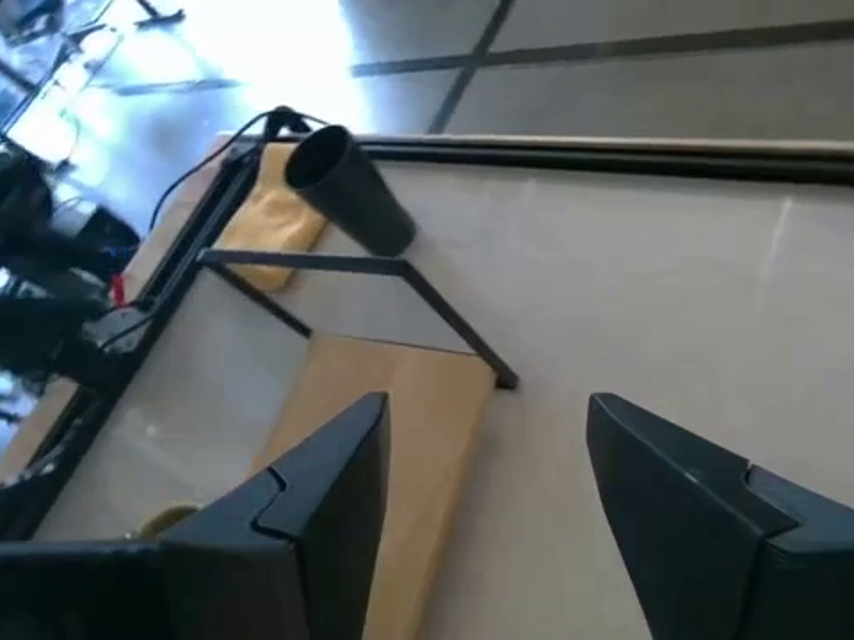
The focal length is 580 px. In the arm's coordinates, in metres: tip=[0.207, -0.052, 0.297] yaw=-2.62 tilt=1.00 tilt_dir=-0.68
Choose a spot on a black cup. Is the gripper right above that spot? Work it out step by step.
Black cup: pixel (335, 178)
Going straight down, the gripper lands at: (723, 588)
Error right in the picture ≈ -0.227 m
Error up in the picture ≈ 0.326 m
Picture right, in the arm's axes = (cos(yaw), sin(yaw)) = (cos(-2.62), sin(-2.62)) = (-0.867, -0.498)
Picture up, in the arm's axes = (-sin(yaw), cos(yaw)) = (0.498, -0.867)
Move = error right · picture right + error up · picture up = -0.227 · (-0.867, -0.498) + 0.326 · (0.498, -0.867) = (0.359, -0.170) m
Goal = tip + move = (0.207, -0.052) + (0.359, -0.170) = (0.566, -0.222) m
Distance to move = √(0.359² + (-0.170)²) = 0.397 m
Lined up (within 0.02 m)? 0.397 ≥ 0.02, so no
